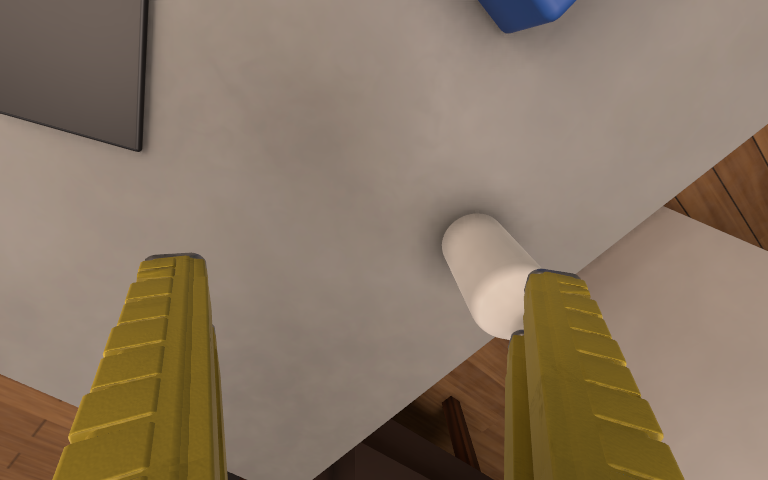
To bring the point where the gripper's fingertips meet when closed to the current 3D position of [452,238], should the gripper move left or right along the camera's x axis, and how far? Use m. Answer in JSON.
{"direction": "right", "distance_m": 0.076}

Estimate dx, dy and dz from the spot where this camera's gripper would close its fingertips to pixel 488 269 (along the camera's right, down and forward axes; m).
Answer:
(0.089, -0.004, 0.135)

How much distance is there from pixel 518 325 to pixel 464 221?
13.8 cm

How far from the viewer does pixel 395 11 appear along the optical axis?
11.53 inches

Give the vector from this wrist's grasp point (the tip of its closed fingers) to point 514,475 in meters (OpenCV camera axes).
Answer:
(0.040, 0.035, -0.051)

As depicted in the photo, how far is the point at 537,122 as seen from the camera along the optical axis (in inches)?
13.37

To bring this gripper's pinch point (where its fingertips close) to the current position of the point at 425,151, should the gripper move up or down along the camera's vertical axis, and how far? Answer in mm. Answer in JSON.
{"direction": "up", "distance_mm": 115}

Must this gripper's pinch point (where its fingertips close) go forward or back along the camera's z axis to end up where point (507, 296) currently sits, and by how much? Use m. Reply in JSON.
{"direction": "forward", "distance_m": 0.116}

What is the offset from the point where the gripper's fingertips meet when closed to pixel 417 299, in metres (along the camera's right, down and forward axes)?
(0.046, 0.044, 0.276)

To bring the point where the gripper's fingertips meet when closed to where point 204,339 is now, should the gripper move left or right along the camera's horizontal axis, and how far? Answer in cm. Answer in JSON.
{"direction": "left", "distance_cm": 3.9}

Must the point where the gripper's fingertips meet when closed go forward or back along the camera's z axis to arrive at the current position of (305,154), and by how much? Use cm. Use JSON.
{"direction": "forward", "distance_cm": 19.4}

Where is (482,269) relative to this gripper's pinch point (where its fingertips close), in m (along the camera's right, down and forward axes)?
(0.086, -0.003, 0.140)

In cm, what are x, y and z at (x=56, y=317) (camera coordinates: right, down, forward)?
(-37.5, 8.9, 39.9)

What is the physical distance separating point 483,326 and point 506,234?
96 mm

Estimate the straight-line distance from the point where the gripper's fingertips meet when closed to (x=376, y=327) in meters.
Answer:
0.301

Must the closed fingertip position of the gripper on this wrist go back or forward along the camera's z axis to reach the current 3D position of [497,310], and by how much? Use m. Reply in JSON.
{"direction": "forward", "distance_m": 0.119}

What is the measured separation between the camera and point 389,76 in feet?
1.029

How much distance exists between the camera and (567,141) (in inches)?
13.76

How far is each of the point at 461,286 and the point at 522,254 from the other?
0.192 ft

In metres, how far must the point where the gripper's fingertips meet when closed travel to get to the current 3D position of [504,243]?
0.197
